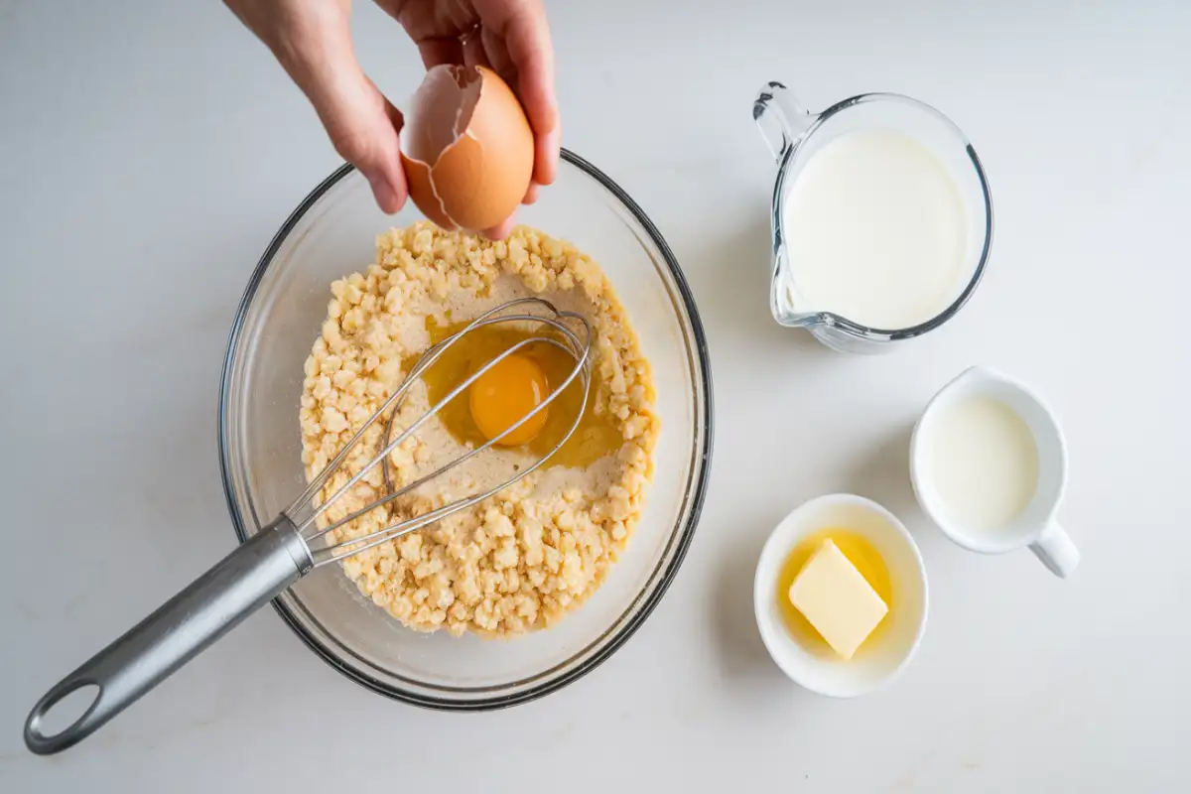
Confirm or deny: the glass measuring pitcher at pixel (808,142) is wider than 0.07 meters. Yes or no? Yes.
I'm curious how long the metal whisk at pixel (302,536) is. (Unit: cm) Around 24.2 centimeters.
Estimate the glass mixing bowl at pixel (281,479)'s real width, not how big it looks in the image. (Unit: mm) Around 224 millimeters.
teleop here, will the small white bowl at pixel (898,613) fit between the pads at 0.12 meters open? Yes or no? Yes.
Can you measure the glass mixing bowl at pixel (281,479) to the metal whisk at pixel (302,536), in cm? Around 9.1 centimeters.
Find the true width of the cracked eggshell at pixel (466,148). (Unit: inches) Around 1.9 inches.
